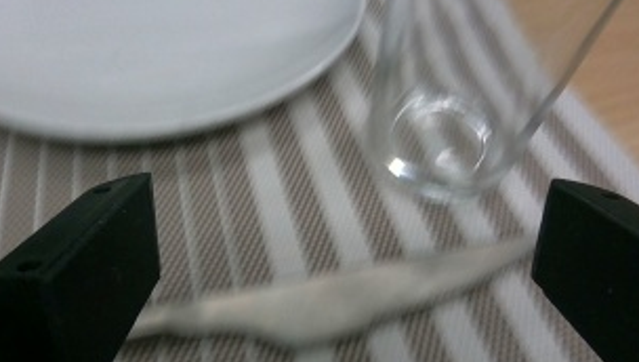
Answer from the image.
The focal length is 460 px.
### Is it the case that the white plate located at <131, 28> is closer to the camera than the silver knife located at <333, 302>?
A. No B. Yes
A

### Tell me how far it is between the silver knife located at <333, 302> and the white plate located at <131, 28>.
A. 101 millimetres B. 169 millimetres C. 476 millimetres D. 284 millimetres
B

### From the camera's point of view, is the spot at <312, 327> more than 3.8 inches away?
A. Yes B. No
A

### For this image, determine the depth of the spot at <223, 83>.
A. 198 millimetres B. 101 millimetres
A

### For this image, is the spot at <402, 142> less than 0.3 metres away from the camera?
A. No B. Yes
B

